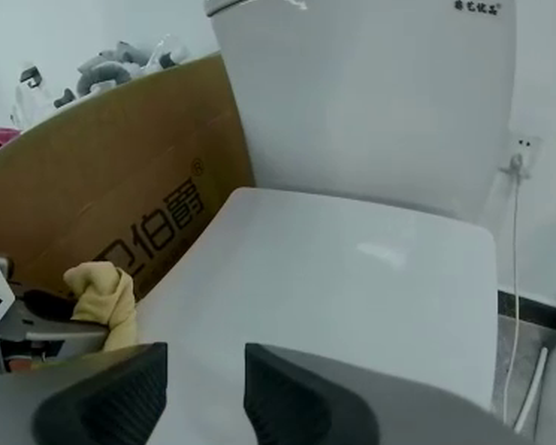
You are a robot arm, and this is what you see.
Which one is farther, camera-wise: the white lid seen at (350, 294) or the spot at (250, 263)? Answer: The spot at (250, 263).
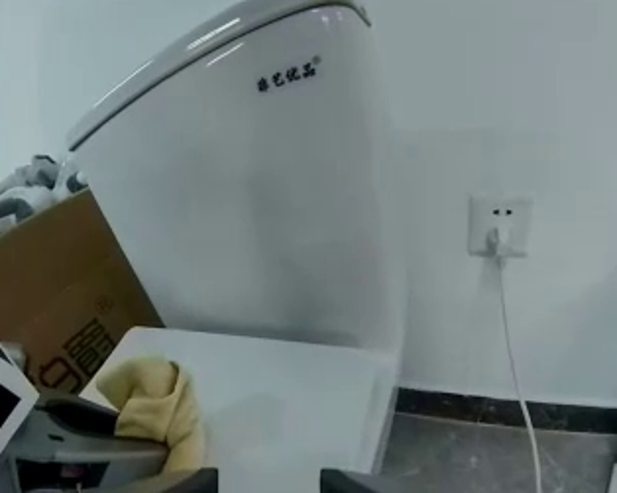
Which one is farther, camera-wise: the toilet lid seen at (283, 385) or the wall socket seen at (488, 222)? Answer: The wall socket.
